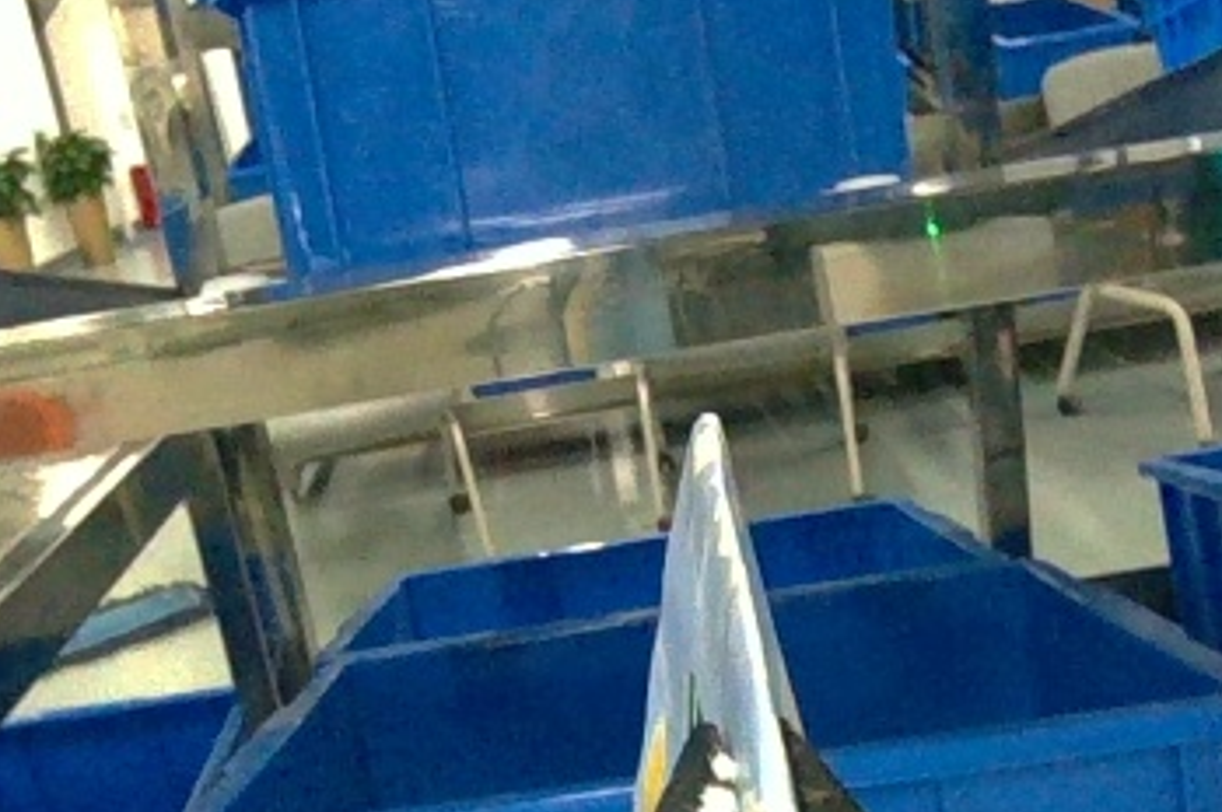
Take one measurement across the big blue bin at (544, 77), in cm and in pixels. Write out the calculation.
True size ≈ 32.6 cm
Edges: (255, 123), (891, 23)
Size in pixels = sqrt((891 - 255)^2 + (123 - 23)^2) = 644 px
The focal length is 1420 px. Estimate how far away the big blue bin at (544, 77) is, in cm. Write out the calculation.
Distance from the camera = focal length * true size / size in pixels = 1420 * 32.6 / 644 = 71.9 cm
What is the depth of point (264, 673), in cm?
125.8
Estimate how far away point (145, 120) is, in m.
1.105
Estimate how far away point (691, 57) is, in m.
0.713
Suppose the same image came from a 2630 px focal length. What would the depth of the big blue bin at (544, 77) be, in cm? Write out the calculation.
Distance from the camera = focal length * true size / size in pixels = 2630 * 32.6 / 644 = 133.1 cm
